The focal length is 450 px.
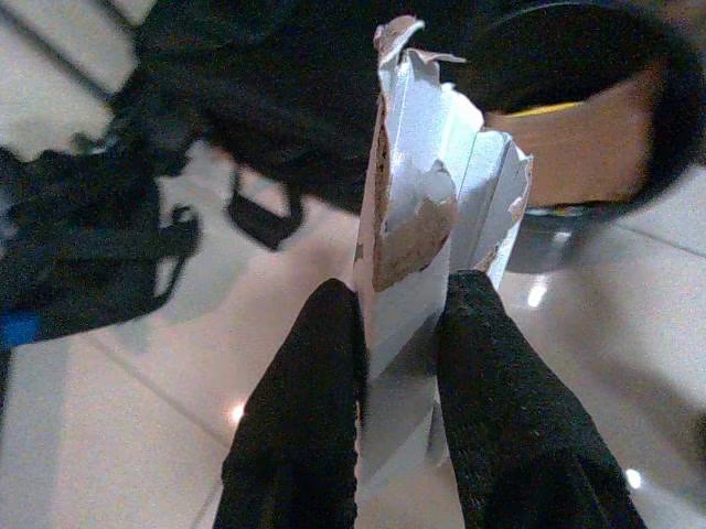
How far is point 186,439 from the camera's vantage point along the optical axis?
0.678 meters

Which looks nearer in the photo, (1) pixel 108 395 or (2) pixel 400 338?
(2) pixel 400 338

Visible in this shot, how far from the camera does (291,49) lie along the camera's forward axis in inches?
19.92

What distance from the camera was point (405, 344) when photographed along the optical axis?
0.081 m

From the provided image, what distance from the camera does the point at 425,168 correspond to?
0.245ft

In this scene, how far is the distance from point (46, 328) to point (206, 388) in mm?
231

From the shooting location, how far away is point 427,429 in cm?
9.8

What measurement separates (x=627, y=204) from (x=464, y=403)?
0.405m

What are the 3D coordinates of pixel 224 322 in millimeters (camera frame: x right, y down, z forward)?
(-211, 95, 703)

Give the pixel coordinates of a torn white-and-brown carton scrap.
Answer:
(426, 220)

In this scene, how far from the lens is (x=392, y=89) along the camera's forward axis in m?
0.071

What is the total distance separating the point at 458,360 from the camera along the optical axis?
72 millimetres

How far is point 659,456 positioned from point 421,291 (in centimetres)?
58.1

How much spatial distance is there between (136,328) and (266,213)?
0.990 ft

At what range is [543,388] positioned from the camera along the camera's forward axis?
63 mm

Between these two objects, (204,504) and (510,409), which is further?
(204,504)

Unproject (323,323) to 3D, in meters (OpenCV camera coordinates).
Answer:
(-0.006, 0.010, 0.075)
